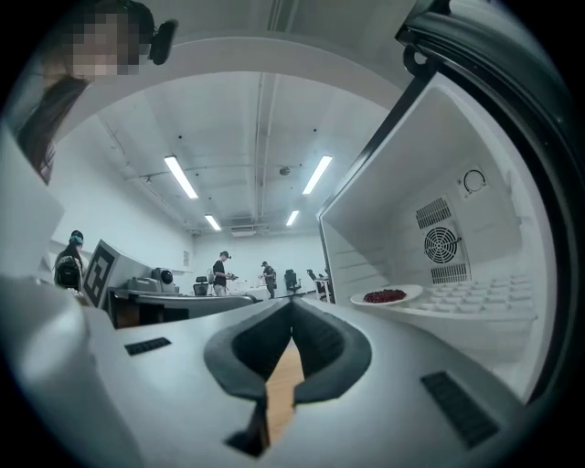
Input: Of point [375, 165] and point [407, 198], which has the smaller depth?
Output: point [375, 165]
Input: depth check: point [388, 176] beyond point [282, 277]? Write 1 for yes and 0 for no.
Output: 0
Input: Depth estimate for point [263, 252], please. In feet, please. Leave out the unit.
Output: 16.5
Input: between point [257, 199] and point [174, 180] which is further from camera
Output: point [257, 199]
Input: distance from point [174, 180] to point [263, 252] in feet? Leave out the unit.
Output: 11.8
